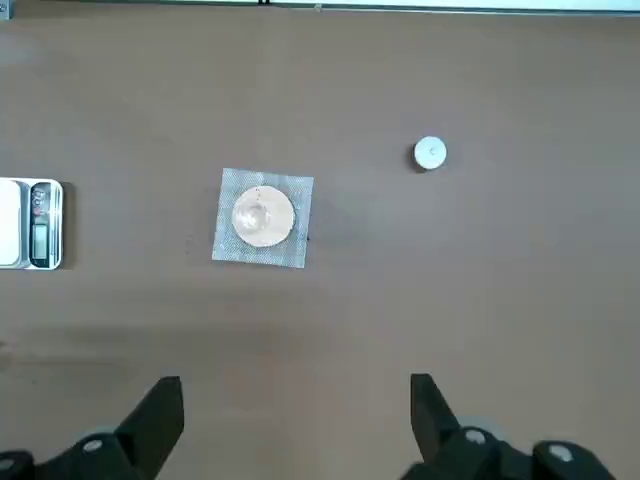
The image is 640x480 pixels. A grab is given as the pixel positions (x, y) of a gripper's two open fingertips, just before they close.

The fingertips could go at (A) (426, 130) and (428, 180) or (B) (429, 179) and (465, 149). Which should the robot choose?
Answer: A

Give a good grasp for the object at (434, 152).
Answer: [[414, 138], [438, 172]]

